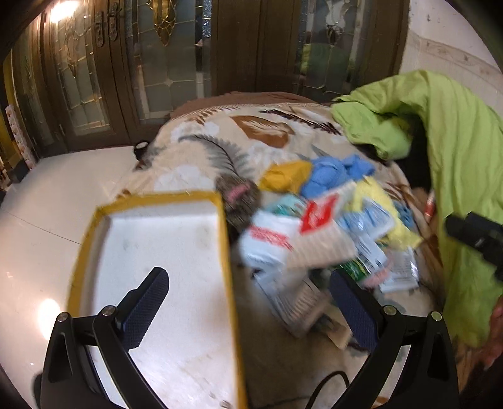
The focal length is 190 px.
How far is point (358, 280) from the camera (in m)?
0.193
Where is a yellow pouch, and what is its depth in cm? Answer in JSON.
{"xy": [286, 178], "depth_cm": 25.4}
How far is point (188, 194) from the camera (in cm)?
22.9
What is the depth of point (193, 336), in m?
0.163
